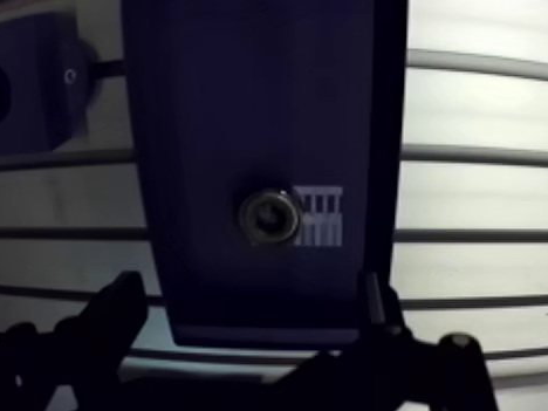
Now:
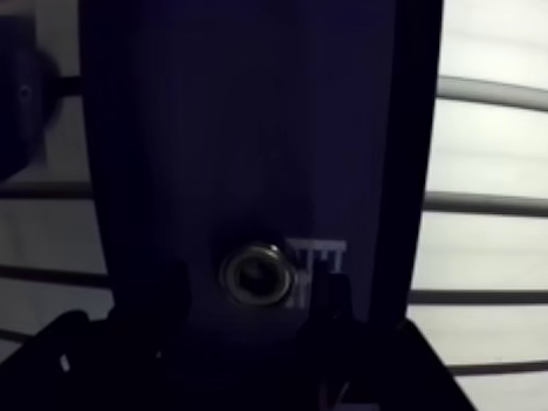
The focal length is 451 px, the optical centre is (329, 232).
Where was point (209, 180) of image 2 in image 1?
[230, 141]
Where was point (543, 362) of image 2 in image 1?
[524, 297]
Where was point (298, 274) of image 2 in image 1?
[303, 216]
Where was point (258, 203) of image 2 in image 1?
[271, 158]
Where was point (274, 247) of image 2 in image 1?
[283, 192]
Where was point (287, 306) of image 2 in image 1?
[296, 243]
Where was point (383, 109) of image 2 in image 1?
[370, 78]
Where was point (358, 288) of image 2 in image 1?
[356, 227]
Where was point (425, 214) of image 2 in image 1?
[407, 163]
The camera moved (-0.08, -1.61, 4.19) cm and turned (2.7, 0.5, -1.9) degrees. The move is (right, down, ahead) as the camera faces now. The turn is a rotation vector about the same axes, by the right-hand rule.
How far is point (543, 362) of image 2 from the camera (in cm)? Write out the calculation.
Match in image 1: (524, 297)
Lens distortion: too large to triangulate
Estimated depth ≈ 23.8 cm
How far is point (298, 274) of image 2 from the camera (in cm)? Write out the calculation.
Match in image 1: (303, 216)
Lens distortion: small
With the camera's turn undone = (303, 216) rotated by (-2.7, -0.5, 1.9) degrees = (299, 236)
Shift in y = 236 - 274 = -38 px
Pixels from centre = 236 - 232 = 4 px
Depth = (focal length × move down - pixels from centre × move ahead) / shift = (451 × (-1.61) - 4 × 4.19) / (-38) = (-726.11 - 16.76) / (-38) = -742.87 / (-38) = 19.5 cm
